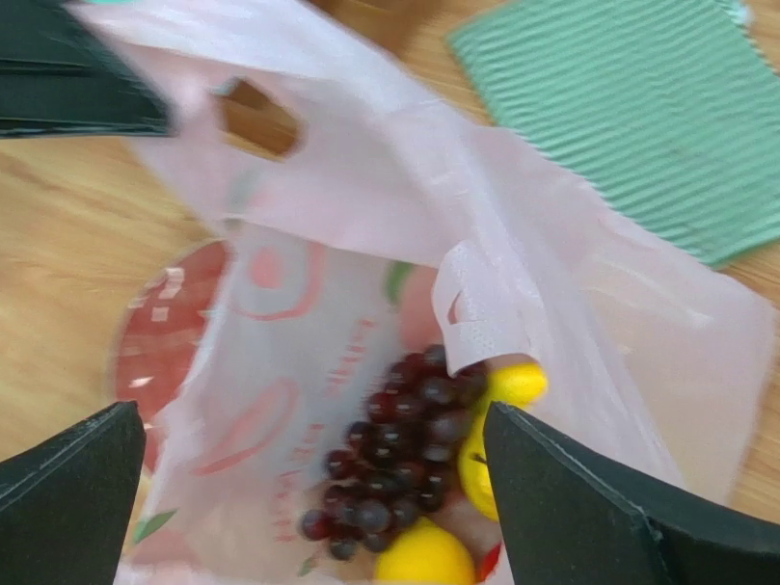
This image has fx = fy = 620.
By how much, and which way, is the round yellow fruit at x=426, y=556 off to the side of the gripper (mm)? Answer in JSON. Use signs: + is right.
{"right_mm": 69}
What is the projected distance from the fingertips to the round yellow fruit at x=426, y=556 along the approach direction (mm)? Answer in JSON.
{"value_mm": 59}
